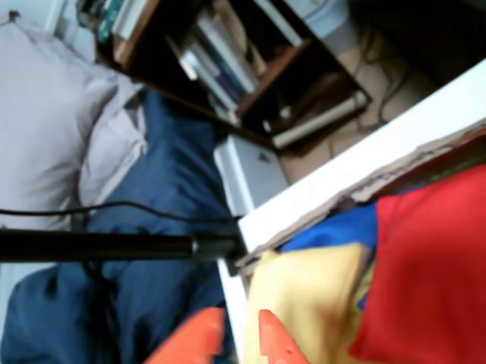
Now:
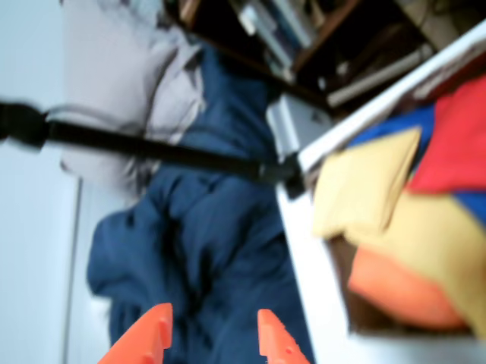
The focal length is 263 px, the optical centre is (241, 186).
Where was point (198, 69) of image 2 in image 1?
[141, 108]
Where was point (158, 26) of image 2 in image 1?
[96, 63]
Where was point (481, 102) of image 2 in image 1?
[432, 231]
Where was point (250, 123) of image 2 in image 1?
[196, 167]
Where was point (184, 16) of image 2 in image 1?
[118, 58]
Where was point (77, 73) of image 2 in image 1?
[1, 109]
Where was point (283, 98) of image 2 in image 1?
[230, 139]
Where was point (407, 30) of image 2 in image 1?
[342, 80]
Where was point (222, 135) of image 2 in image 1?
[165, 181]
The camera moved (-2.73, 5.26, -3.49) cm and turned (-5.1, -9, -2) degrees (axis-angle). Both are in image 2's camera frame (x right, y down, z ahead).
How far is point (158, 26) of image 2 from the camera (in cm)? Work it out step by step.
In image 1: (96, 63)
Lens distortion: small
Corrected for the turn = (96, 63) rotated by (5.1, 9, 2) degrees = (145, 39)
Disparity in x = 145 - 158 = -13 px
Pixels from centre = 145 - 241 = -96 px
Depth = (focal length * move right - pixels from centre * move ahead) / disparity = (263 * (-2.73) - (-96) * (-3.49)) / (-13) = (-717.99 - 335.04) / (-13) = -1053.03 / (-13) = 81.0 cm
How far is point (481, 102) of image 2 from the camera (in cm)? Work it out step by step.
In image 1: (432, 231)
Lens distortion: small
Corrected for the turn = (432, 231) rotated by (5.1, 9, 2) degrees = (499, 220)
Disparity in y = 220 - 102 = 118 px
Pixels from centre = 220 - 186 = 34 px
Depth = (focal length * move down - pixels from centre * move ahead) / disparity = (263 * 5.26 - 34 * (-3.49)) / 118 = (1383.38 - (-118.66)) / 118 = 1502.04 / 118 = 12.7 cm
